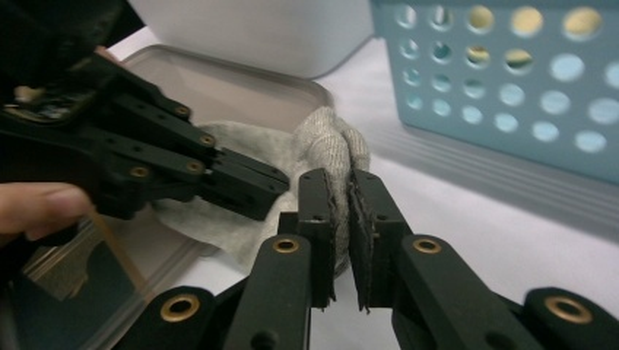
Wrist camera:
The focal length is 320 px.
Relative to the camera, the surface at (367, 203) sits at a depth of three inches.
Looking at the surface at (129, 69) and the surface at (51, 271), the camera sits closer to the surface at (51, 271).
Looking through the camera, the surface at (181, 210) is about seven inches away.
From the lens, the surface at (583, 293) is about four inches away.
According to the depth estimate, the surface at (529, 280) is five inches from the camera.
